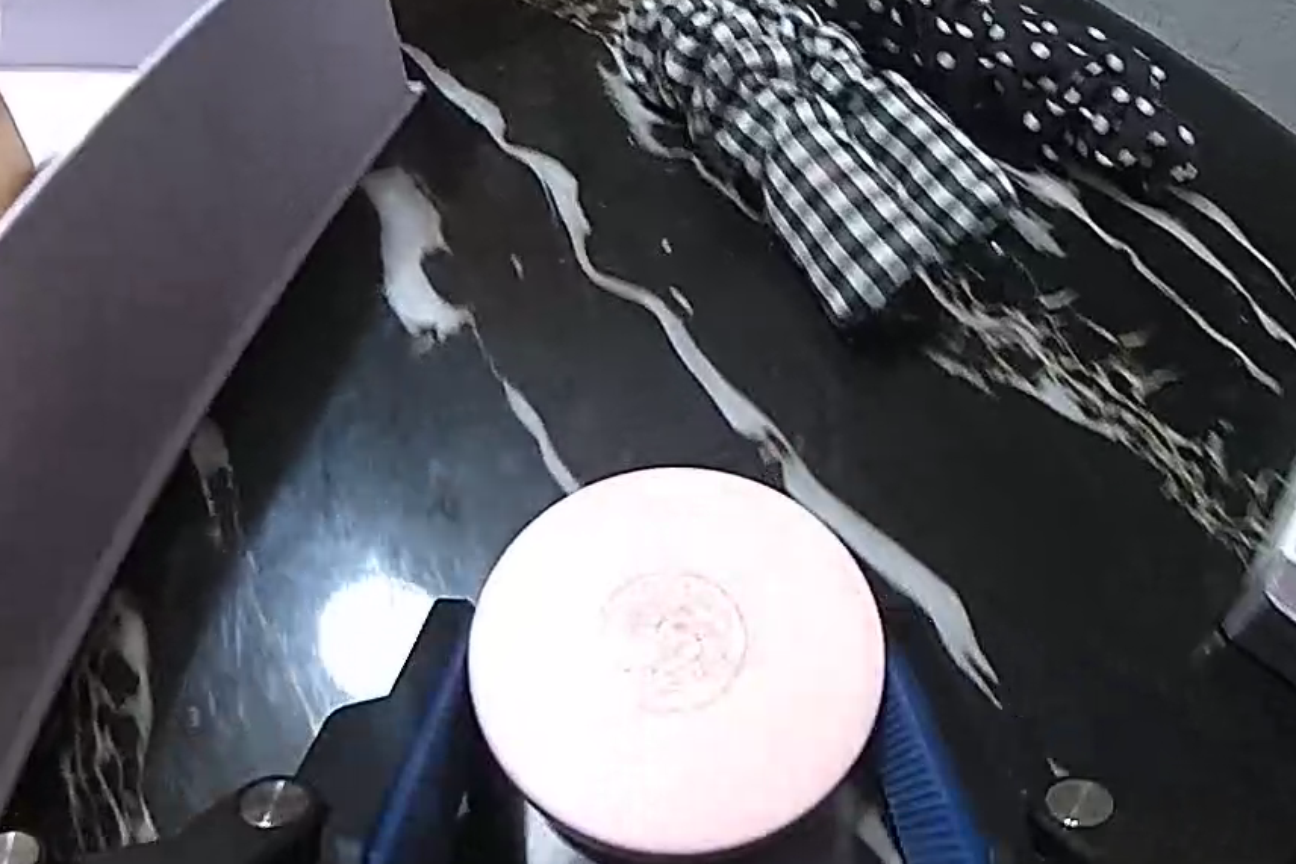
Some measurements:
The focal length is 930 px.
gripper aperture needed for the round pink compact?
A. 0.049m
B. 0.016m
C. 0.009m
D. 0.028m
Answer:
A
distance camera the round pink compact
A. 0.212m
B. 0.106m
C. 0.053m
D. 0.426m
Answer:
B
